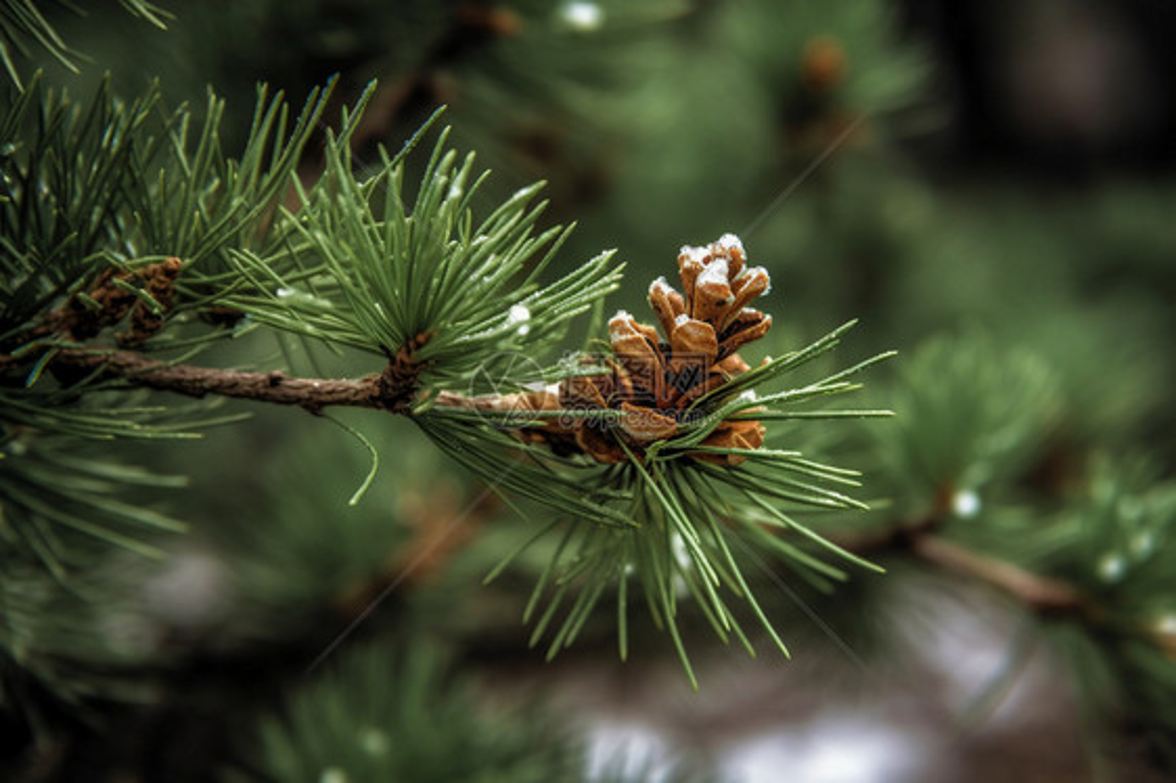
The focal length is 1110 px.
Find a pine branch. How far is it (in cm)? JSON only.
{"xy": [252, 382], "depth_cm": 19.3}
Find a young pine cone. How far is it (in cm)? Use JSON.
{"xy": [670, 361], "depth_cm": 19.2}
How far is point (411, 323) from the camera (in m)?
0.185
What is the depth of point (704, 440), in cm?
19.3
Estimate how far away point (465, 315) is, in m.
0.186
